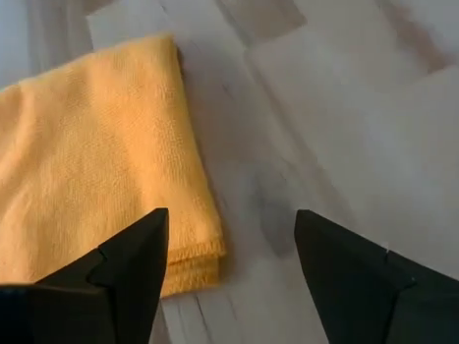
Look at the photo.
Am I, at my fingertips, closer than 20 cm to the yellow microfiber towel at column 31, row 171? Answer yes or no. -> yes
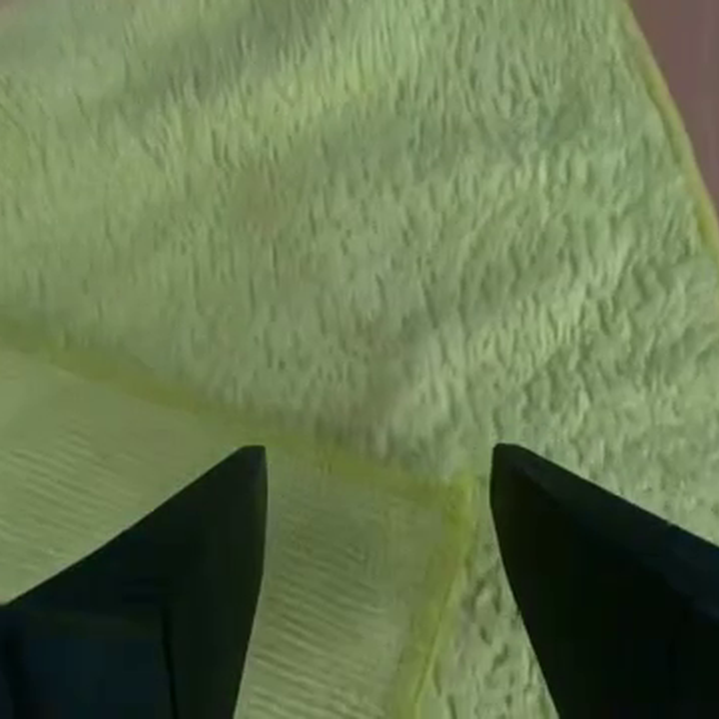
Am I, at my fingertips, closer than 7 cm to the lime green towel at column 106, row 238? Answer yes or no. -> no
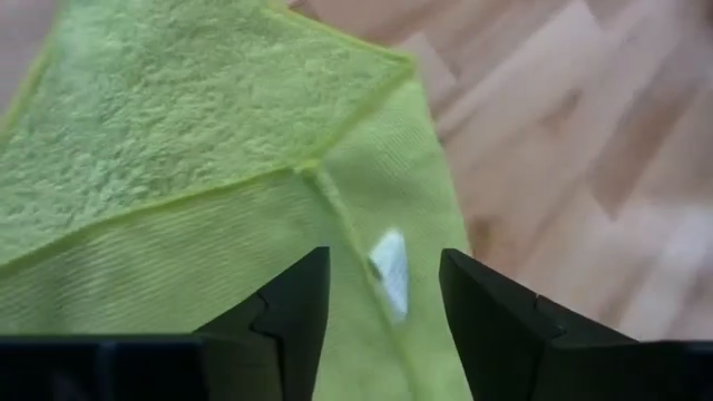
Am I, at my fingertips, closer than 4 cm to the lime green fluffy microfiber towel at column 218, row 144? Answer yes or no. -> no
